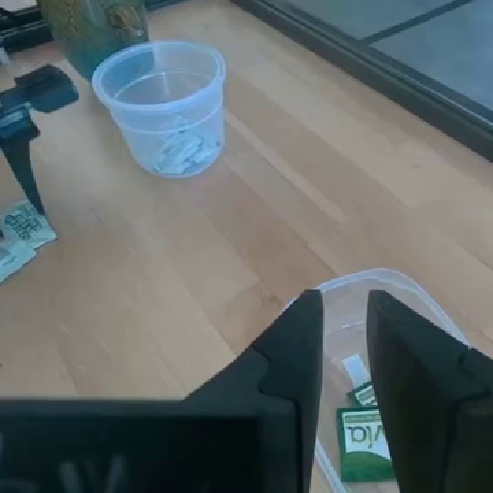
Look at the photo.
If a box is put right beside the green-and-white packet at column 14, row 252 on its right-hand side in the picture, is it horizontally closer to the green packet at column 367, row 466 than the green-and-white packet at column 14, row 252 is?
Yes
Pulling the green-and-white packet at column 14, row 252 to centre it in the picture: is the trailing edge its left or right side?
Left
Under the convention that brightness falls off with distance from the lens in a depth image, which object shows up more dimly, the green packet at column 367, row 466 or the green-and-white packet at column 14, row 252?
The green-and-white packet
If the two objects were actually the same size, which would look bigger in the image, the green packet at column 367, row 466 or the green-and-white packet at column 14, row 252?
The green packet
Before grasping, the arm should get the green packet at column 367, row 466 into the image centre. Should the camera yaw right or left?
Right
